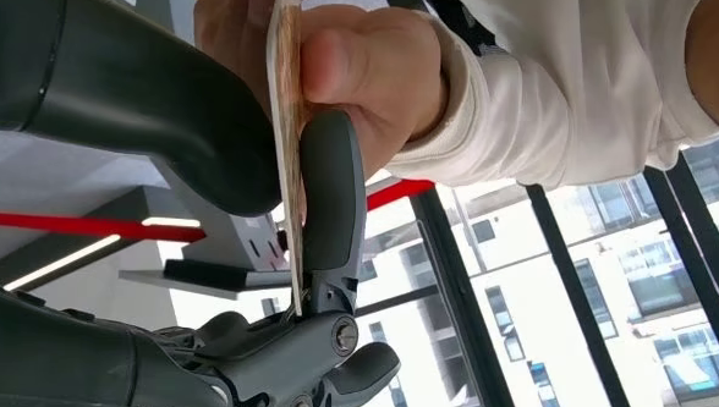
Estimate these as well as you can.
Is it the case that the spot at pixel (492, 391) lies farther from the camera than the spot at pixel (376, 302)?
no

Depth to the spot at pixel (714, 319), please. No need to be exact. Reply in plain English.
The camera's distance to the spot at pixel (714, 319) comes out to 2.7 m.

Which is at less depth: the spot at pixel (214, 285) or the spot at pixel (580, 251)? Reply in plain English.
In this photo, of the spot at pixel (214, 285) and the spot at pixel (580, 251), the one closer to the camera is the spot at pixel (214, 285).

